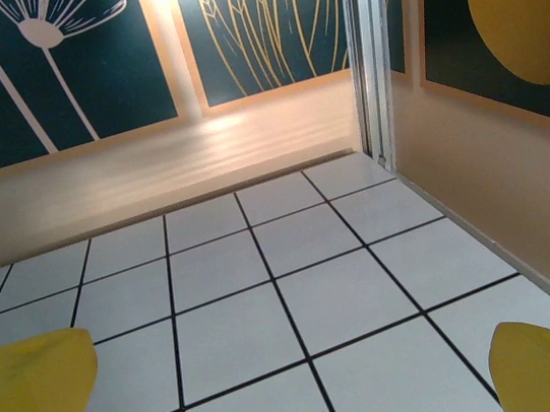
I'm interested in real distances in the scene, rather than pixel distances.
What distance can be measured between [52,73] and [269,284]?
358mm

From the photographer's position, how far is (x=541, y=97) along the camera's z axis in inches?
13.13

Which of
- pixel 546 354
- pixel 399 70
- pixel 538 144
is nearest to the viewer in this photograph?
pixel 546 354

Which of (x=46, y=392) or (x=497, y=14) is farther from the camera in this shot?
(x=497, y=14)

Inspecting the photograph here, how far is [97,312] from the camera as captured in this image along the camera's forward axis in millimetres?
406

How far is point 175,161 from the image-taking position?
561mm

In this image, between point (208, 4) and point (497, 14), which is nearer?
point (497, 14)

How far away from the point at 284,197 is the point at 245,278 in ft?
0.494

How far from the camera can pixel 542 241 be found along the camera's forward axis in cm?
36.9

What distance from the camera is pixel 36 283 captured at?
471 millimetres

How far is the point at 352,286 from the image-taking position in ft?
1.196

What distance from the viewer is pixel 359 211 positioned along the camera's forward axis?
461mm

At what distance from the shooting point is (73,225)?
55.9cm

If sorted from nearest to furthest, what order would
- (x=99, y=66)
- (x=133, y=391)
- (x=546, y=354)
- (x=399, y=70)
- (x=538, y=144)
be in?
(x=546, y=354) → (x=133, y=391) → (x=538, y=144) → (x=99, y=66) → (x=399, y=70)

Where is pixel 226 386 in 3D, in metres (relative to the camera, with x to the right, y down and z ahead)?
(-0.037, 0.136, 0.304)

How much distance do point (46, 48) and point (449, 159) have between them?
489 mm

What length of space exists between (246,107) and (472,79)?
0.284 metres

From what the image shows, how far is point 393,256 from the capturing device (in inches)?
15.24

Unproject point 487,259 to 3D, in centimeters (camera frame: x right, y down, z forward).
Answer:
(19.2, 4.8, 35.8)

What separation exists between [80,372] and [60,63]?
1.577 ft

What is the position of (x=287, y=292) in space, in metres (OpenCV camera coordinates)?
(0.012, 0.081, 0.374)

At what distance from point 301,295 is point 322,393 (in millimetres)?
98
